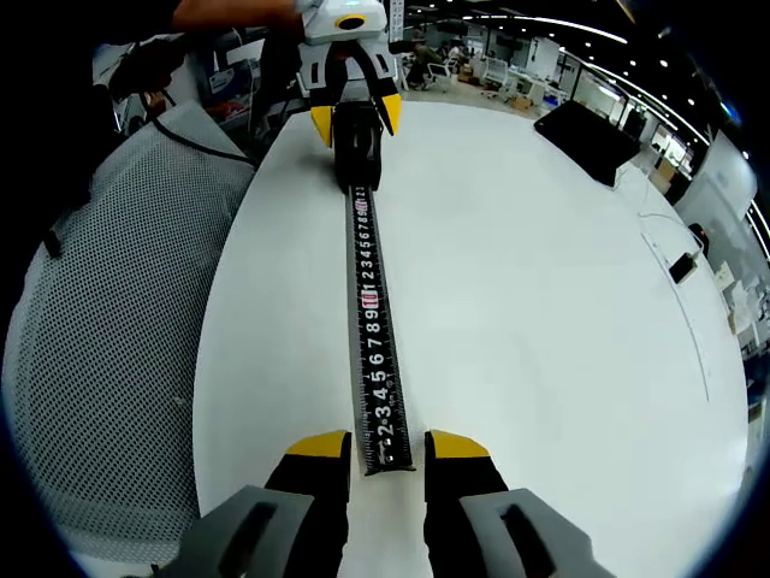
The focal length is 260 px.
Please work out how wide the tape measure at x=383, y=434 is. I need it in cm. It's about 2.5 cm across.
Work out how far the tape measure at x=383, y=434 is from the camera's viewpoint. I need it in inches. Looks like 4.7 in.
